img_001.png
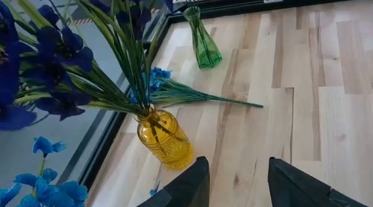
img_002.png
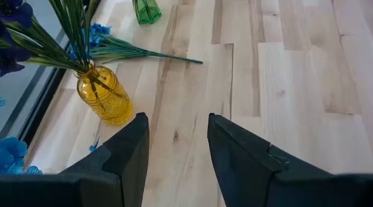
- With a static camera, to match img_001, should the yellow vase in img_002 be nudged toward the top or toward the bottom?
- Toward the bottom.
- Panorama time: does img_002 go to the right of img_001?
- Yes.
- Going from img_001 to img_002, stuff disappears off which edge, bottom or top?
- Top.
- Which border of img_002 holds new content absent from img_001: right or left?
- Right.
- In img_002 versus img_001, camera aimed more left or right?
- Right.
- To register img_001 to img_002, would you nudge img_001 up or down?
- Up.
